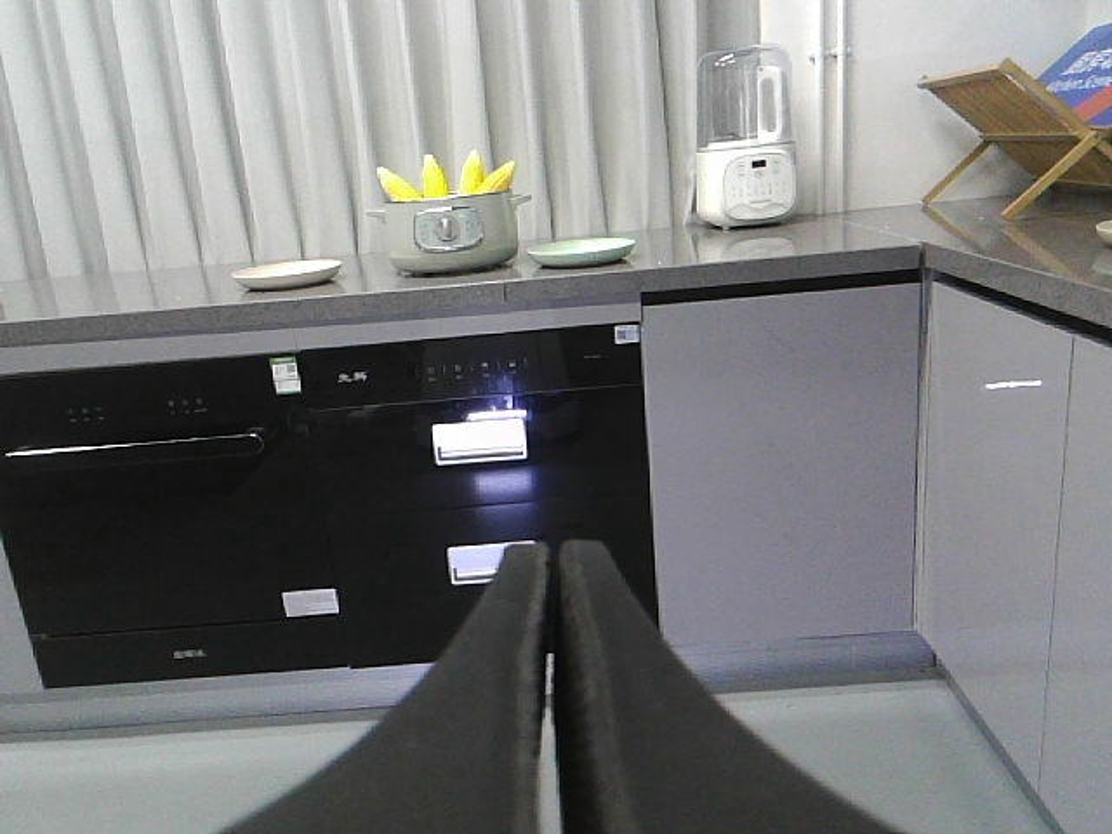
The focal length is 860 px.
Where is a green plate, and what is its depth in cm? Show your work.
Position in the image: (582, 252)
Opposite edges: (531, 257), (633, 248)
Size in the image = sqrt((633 - 531)**2 + (257 - 248)**2) = 102 px
True size ~ 17.9 cm
Distance from the camera = focal length * true size / size in the image = 860 * 17.9 / 102 = 150.9 cm
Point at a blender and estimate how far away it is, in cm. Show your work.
Position in the image: (746, 141)
Opposite edges: (697, 137), (791, 137)
Size in the image = 791 - 697 = 94 px
True size ~ 21.5 cm
Distance from the camera = focal length * true size / size in the image = 860 * 21.5 / 94 = 196.7 cm
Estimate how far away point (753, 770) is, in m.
0.07
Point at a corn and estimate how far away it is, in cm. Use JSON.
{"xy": [436, 178], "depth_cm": 165.6}
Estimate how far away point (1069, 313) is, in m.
1.03
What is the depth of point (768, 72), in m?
1.77
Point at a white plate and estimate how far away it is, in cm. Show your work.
Position in the image: (287, 271)
Opposite edges: (233, 279), (339, 272)
Size in the image = sqrt((339 - 233)**2 + (279 - 272)**2) = 106 px
True size ~ 18.3 cm
Distance from the camera = focal length * true size / size in the image = 860 * 18.3 / 106 = 148.5 cm
